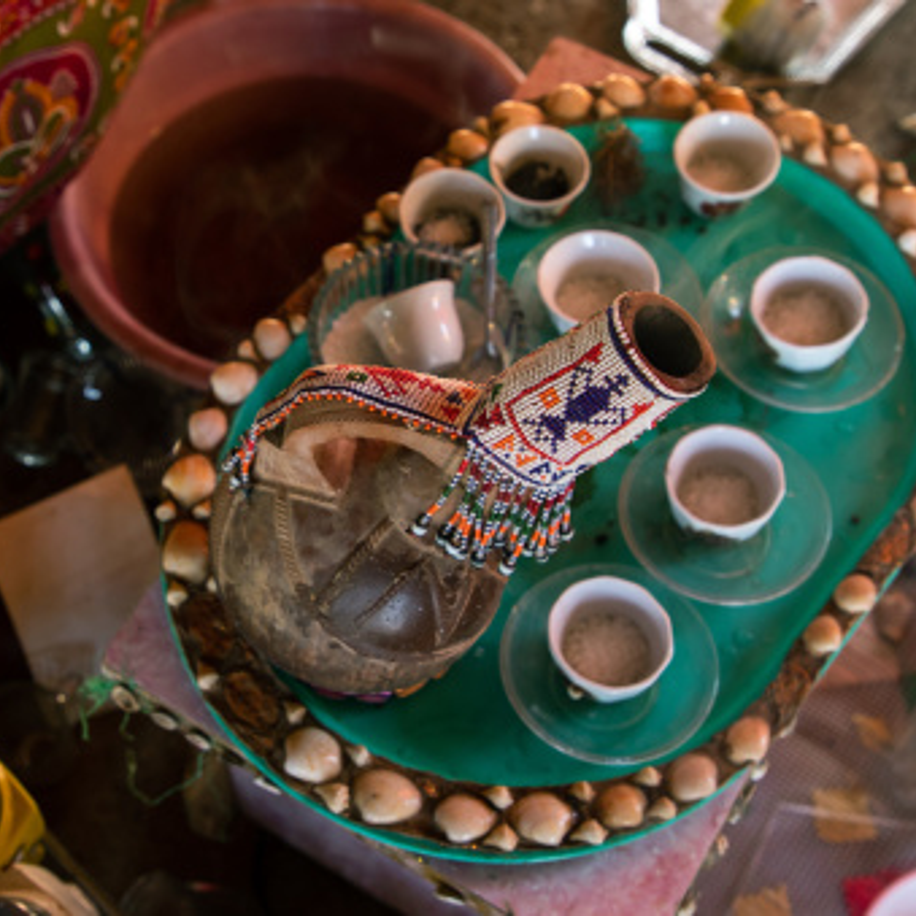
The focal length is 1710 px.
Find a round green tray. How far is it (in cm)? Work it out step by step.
Location: (747, 633)
Endpoints: (390, 844), (876, 222)
Size in the image = √((876 − 390)² + (844 − 222)²) = 789 px
Real size ≈ 44.4 cm
Distance = focal length × real size / size in the image = 1710 × 44.4 / 789 = 96.2 cm
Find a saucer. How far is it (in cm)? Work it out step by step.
Location: (609, 720)
Endpoints: (501, 655), (711, 703)
Size in the image = √((711 − 501)² + (703 − 655)²) = 215 px
Real size ≈ 11.1 cm
Distance = focal length × real size / size in the image = 1710 × 11.1 / 215 = 88.3 cm
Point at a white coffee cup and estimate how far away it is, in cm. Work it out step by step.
Location: (609, 639)
Endpoints: (566, 590), (655, 682)
Size in the image = √((655 − 566)² + (682 − 590)²) = 128 px
Real size ≈ 6.6 cm
Distance = focal length × real size / size in the image = 1710 × 6.6 / 128 = 88.2 cm
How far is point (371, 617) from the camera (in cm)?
77.9
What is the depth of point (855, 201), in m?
1.031
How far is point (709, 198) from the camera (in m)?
0.999
